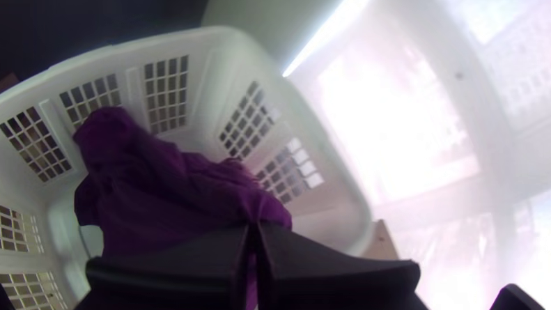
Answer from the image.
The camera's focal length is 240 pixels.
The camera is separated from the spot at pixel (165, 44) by 0.310 meters.
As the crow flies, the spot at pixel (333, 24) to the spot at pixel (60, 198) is 0.735 meters.
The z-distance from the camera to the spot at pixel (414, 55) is 0.399 meters.
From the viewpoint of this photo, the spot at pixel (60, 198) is 0.343 meters away.
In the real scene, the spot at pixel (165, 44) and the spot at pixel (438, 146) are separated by 0.545 meters, point to point.
